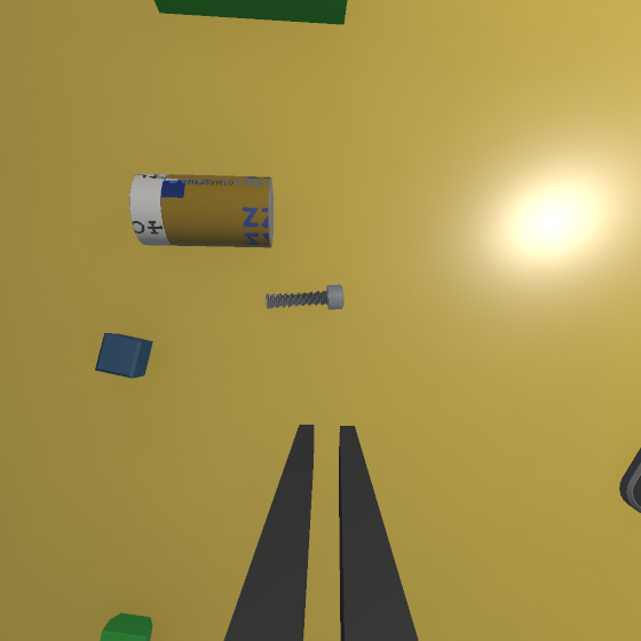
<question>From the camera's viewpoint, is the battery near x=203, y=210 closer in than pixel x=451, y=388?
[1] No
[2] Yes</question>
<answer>2</answer>
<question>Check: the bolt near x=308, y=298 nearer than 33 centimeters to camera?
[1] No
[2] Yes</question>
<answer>2</answer>
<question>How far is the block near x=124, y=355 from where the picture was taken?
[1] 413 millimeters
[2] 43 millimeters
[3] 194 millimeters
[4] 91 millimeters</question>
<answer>3</answer>
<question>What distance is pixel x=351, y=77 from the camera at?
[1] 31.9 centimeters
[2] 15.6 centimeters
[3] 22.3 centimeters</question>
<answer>3</answer>
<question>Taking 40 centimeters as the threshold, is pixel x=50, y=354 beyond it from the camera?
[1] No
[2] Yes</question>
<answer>1</answer>
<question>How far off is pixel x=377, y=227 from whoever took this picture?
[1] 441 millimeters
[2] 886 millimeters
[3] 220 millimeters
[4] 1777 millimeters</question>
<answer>3</answer>
